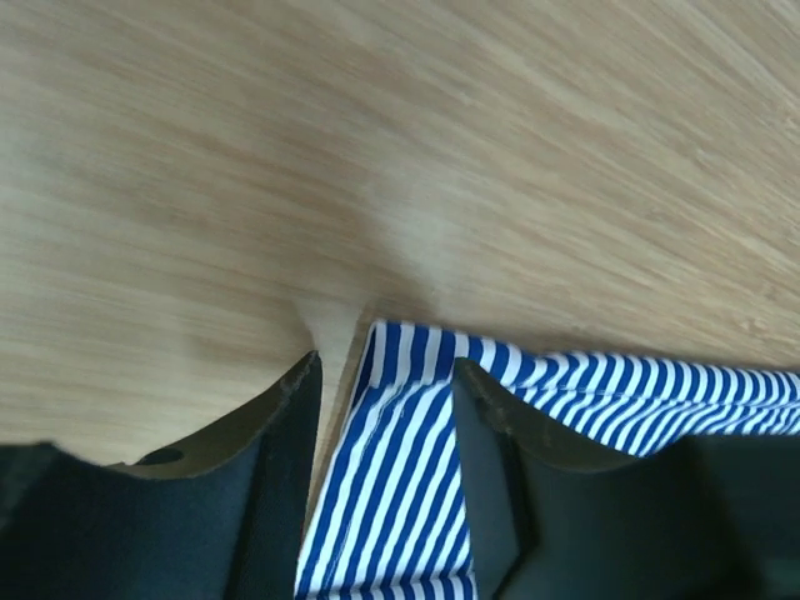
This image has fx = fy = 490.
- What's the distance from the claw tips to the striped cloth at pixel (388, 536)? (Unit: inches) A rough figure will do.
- 4 in.
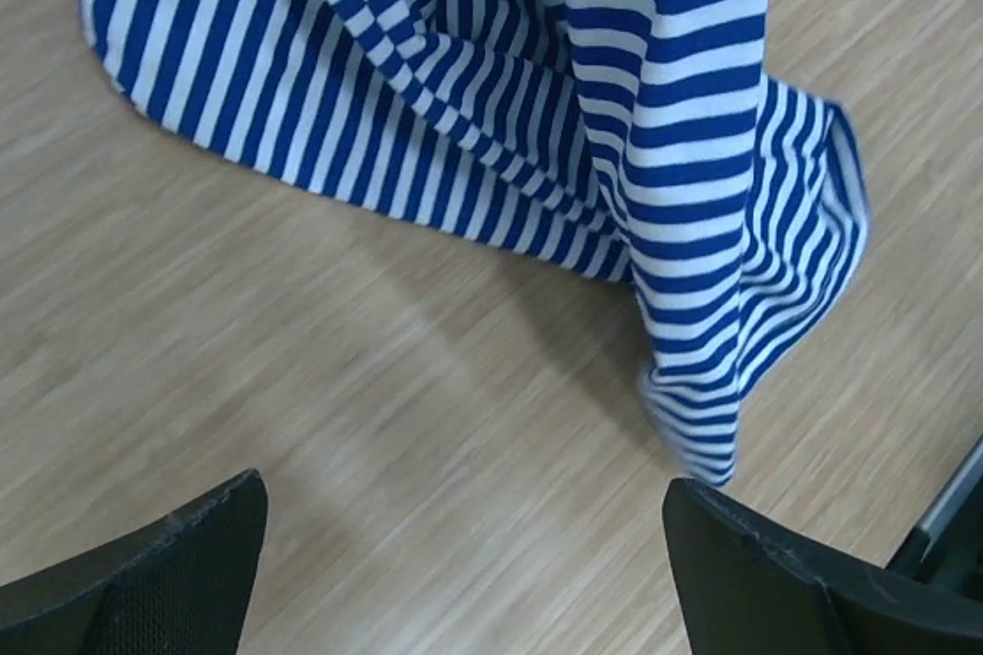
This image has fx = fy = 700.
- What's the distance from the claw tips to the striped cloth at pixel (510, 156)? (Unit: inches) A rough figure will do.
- 6 in.
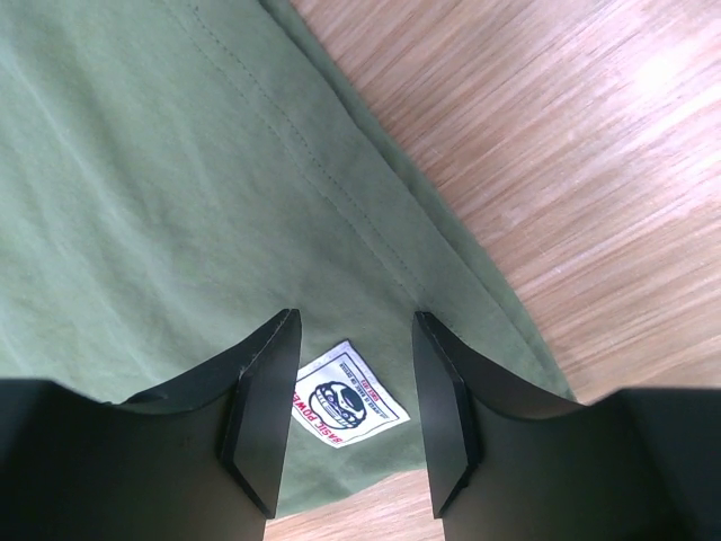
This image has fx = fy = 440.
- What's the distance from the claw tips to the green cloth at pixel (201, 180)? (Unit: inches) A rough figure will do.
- 3 in.
